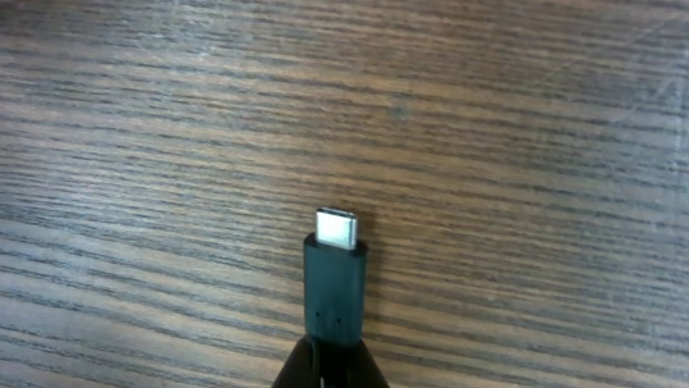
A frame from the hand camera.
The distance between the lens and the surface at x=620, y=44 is 2.6 inches.
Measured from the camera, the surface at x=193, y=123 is 3.1 inches away.
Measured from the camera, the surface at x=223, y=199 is 3.3 inches away.
